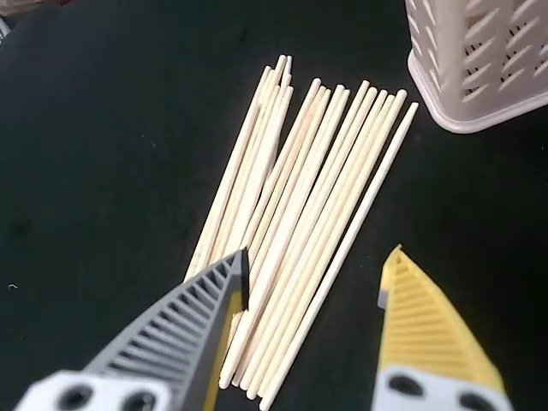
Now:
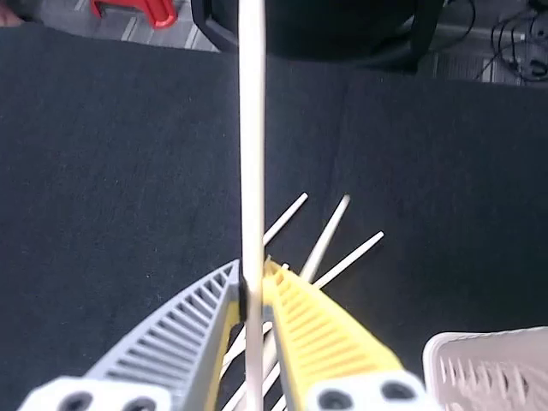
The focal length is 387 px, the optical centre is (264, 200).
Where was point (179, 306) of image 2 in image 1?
on the gripper
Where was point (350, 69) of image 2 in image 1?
out of view
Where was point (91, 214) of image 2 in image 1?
[73, 102]
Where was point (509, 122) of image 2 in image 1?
out of view
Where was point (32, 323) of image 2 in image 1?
[46, 204]
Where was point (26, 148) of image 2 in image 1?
[18, 85]
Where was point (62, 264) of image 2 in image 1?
[60, 149]
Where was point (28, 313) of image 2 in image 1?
[42, 198]
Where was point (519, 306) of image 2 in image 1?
out of view
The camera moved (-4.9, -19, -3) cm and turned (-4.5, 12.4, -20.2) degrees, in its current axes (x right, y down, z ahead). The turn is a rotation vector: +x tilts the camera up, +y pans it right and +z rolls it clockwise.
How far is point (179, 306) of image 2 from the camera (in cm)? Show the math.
In image 1: it moves with the camera, so can't triangulate
Depth by eye ≈ 10.3 cm
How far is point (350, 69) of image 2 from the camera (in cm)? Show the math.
In image 1: out of view, so can't triangulate
Depth by eye ≈ 35.0 cm
